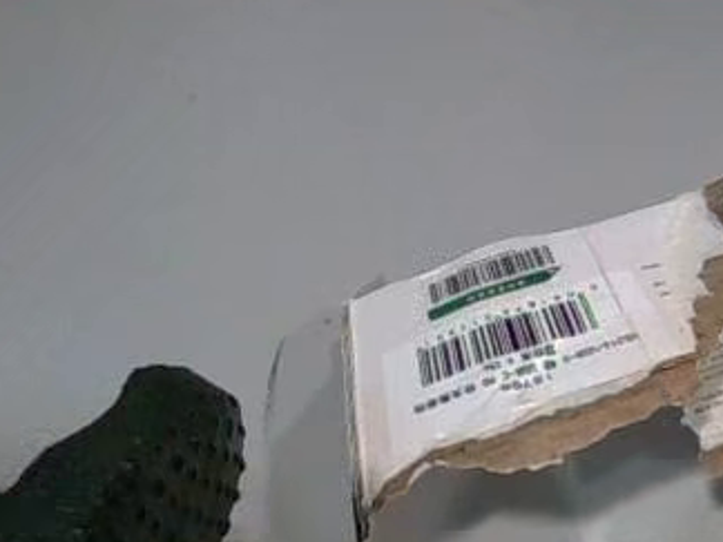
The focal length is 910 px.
hey which is further back, the spot at pixel (429, 436) or the spot at pixel (39, 97)
=> the spot at pixel (39, 97)
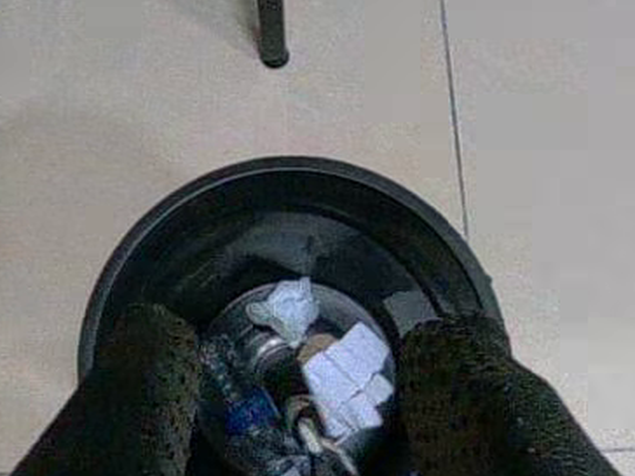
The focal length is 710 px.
hey which is further back, the spot at pixel (149, 281) or the bottle at pixel (246, 412)
=> the bottle at pixel (246, 412)
